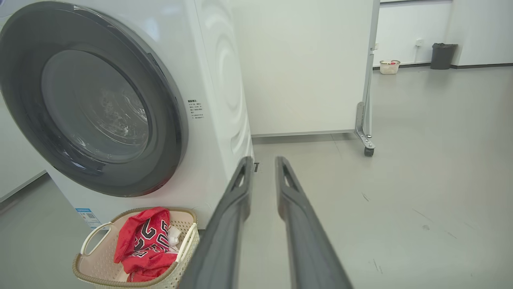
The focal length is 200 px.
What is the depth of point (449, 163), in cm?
81.6
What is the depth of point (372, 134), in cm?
114.4
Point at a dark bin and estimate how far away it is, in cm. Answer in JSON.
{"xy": [444, 50], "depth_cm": 243.3}
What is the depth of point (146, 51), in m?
0.37
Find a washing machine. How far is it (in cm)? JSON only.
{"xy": [122, 79], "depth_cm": 43.5}
